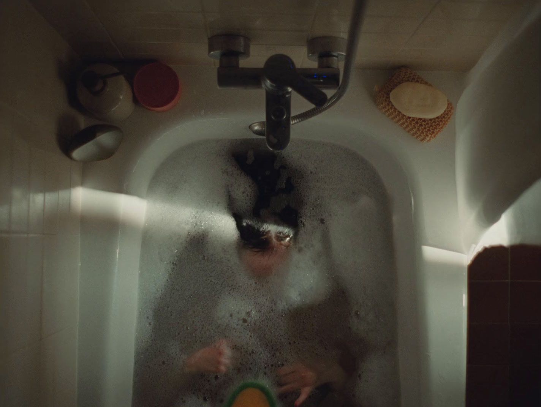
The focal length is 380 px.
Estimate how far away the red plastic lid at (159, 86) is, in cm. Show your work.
Opposite edges: (156, 61), (156, 111)
Real span ~ 11.9 cm
Span in the image = 111 - 61 = 50 px
Depth = focal length * real span / span in the image = 380 * 11.9 / 50 = 90.4 cm
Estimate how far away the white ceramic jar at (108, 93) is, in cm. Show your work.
Opposite edges: (104, 63), (104, 121)
Real span ~ 13.2 cm
Span in the image = 121 - 63 = 58 px
Depth = focal length * real span / span in the image = 380 * 13.2 / 58 = 86.5 cm
